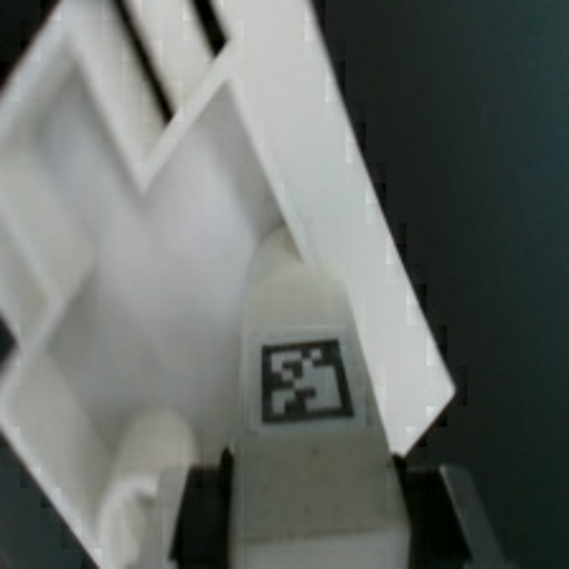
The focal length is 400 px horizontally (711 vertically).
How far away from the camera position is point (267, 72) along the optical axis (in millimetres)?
119

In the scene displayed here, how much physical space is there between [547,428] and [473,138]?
8.4 centimetres

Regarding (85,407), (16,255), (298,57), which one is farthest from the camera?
(85,407)

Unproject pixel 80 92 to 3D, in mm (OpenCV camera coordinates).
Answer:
(-72, -36, 139)

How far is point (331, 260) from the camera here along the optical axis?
129mm

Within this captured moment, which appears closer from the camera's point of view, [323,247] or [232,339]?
[323,247]

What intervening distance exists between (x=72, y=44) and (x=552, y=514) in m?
0.223

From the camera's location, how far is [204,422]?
0.551 ft

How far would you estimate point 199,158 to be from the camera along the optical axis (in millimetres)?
146

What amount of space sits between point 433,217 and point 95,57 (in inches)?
4.77

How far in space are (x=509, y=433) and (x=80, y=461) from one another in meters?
0.178

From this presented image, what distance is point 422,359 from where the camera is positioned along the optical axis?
0.136 meters

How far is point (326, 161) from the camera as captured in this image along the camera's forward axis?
12.4cm

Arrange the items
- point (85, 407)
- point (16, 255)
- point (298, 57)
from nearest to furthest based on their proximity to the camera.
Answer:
point (298, 57)
point (16, 255)
point (85, 407)

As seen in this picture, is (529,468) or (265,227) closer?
(265,227)

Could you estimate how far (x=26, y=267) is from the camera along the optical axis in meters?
0.143

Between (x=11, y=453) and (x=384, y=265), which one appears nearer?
(x=384, y=265)

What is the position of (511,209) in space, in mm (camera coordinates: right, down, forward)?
(86, -15, 156)

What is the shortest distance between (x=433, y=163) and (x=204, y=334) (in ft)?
0.313

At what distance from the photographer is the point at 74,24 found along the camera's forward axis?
11.8cm

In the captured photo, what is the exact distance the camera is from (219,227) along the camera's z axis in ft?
0.496

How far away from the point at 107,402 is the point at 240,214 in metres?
0.071

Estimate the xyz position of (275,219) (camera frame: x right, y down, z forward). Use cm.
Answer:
(-0.5, -1.3, 15.1)
